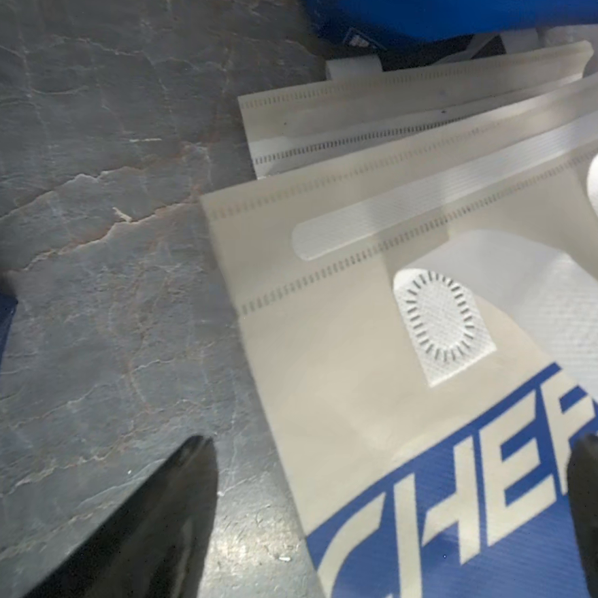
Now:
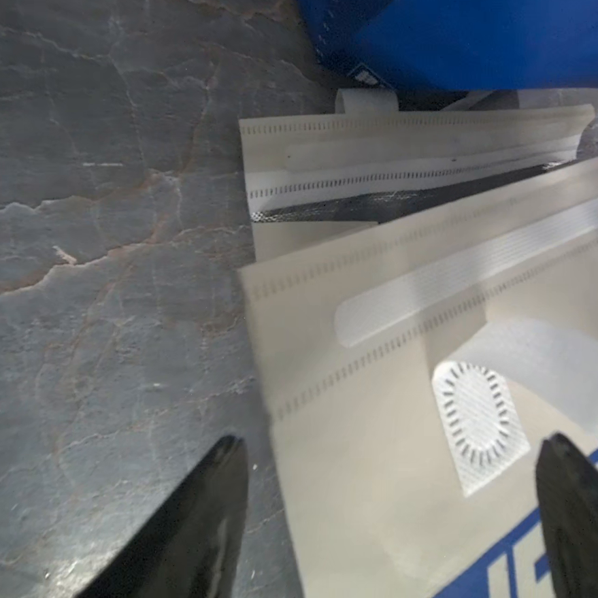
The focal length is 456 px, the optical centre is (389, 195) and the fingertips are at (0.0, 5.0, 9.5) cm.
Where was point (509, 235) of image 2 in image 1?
[473, 162]
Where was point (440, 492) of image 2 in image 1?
[405, 382]
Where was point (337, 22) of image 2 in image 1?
out of view
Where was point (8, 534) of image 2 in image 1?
[98, 436]
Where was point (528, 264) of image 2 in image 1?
[494, 187]
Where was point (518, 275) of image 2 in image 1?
[483, 198]
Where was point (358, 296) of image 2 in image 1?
[315, 218]
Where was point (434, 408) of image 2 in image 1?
[397, 313]
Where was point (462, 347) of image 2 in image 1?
[418, 259]
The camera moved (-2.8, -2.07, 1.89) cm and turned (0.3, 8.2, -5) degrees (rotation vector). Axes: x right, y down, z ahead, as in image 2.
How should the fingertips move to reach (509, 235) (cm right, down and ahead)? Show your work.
Match in image 1: (473, 162)
Lens distortion: small
Corrected for the turn = (473, 162) rotated by (-0.3, -8.2, 5) degrees = (409, 169)
Disparity in x = 409 - 509 = -100 px
Pixels from centre = 409 - 389 = 20 px
Depth = (focal length * move right - pixels from centre * move ahead) / disparity = (456 * (-2.8) - 20 * 1.89) / (-100) = (-1276.8 - 37.8) / (-100) = -1314.6 / (-100) = 13.1 cm
Right of the camera = (x - centre x) * depth / focal length = (509 - 389) * 13.1 / 456 = 3.4 cm
Down from the camera = (y - centre y) * depth / focal length = (235 - 195) * 13.1 / 456 = 1.1 cm
From the fingertips = (right, down, depth) - fingertips = (3.4, 1.1, 13.1) - (0.0, 5.0, 9.5) = (3.4, -3.9, 3.6) cm
Between the fingers? no
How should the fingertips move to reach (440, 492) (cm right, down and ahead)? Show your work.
Match in image 1: (405, 382)
Lens distortion: small
Corrected for the turn = (405, 382) rotated by (-0.3, -8.2, 5) degrees = (323, 384)
Disparity in x = 323 - 440 = -117 px
Pixels from centre = 323 - 389 = -66 px
Depth = (focal length * move right - pixels from centre * move ahead) / disparity = (456 * (-2.8) - (-66) * 1.89) / (-117) = (-1276.8 - (-124.74)) / (-117) = -1152.06 / (-117) = 9.8 cm
Right of the camera ~ 1.1 cm
Down from the camera ~ 5.9 cm
From the fingertips = (right, down, depth) - fingertips = (1.1, 5.9, 9.8) - (0.0, 5.0, 9.5) = (1.1, 0.9, 0.3) cm
Between the fingers? maybe
